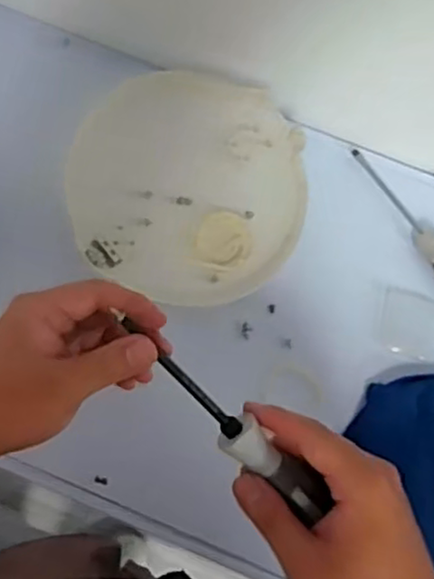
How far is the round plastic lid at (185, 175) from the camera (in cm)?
58.5
